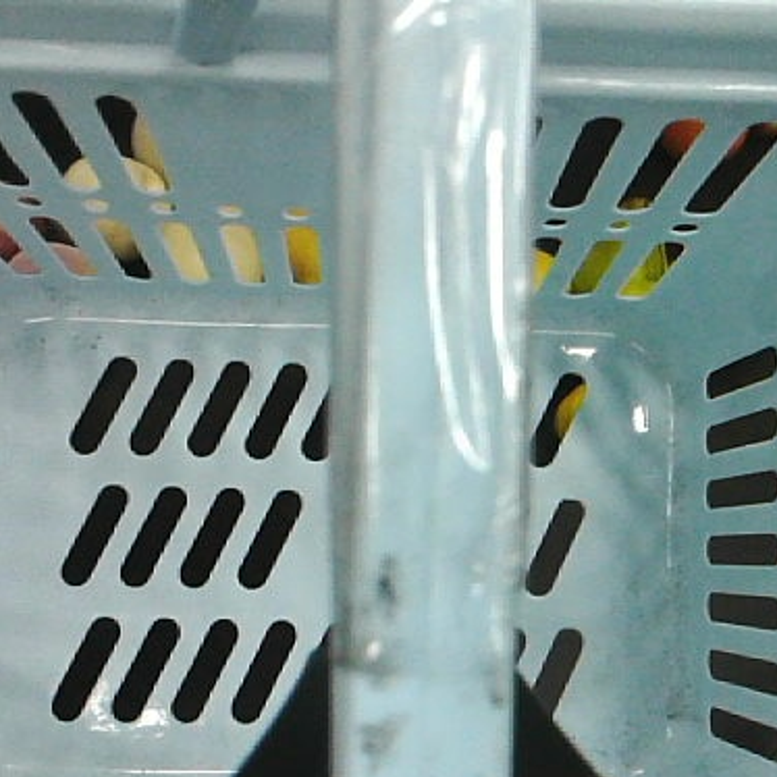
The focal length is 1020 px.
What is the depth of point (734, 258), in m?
0.26
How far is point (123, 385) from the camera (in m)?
0.33
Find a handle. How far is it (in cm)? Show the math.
Location: (420, 312)
Endpoints: (332, 497), (519, 499)
Apparent span = sqrt((519 - 332)**2 + (499 - 497)**2) = 187 px
Actual span ~ 1.5 cm
Distance = focal length * actual span / apparent span = 1020 * 1.5 / 187 = 8.2 cm
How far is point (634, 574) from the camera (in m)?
0.33
